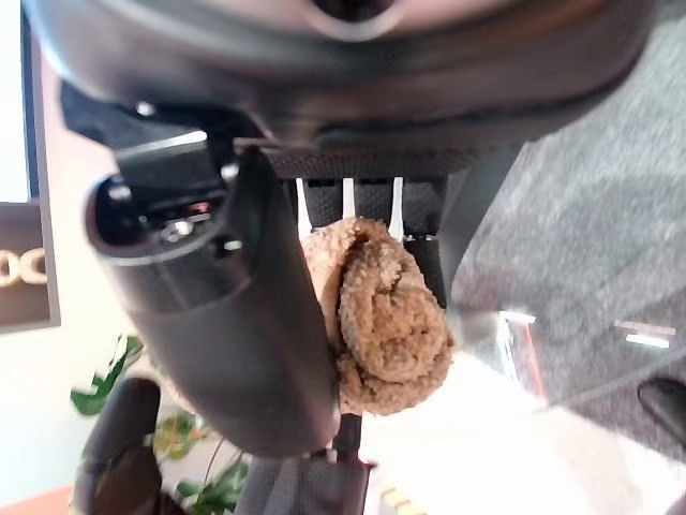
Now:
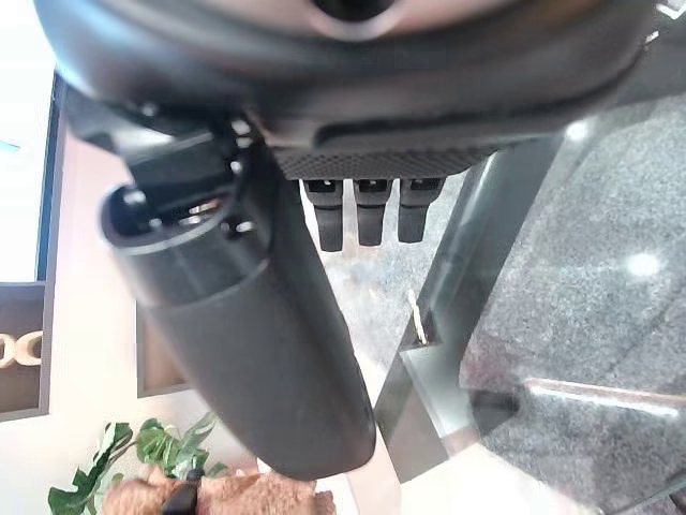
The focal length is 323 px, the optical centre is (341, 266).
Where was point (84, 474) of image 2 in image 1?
[102, 377]
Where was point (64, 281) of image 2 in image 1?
[58, 199]
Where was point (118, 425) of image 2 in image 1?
[129, 338]
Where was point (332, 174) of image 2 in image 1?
on the gripper
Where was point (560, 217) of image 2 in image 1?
hidden
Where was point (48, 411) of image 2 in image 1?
[60, 324]
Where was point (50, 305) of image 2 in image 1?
[48, 223]
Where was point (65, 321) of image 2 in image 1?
[65, 239]
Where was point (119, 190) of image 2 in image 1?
on the gripper
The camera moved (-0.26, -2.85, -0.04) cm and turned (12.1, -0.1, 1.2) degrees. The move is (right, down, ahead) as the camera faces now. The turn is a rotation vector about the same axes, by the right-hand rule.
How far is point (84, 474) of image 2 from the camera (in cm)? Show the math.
Match in image 1: (102, 377)
Lens distortion: small
With the camera's turn undone = (102, 377) rotated by (-12.1, 0.1, -1.2) degrees = (81, 466)
Shift in y = 466 - 474 = -8 px, too small to triangulate
Depth by eye ~ 98.8 cm
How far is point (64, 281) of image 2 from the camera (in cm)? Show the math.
Match in image 1: (58, 199)
Lens distortion: small
With the camera's turn undone = (58, 199) rotated by (-12.1, 0.1, -1.2) degrees = (64, 274)
Shift in y = 274 - 281 = -7 px, too small to triangulate
Depth by eye ~ 131.5 cm
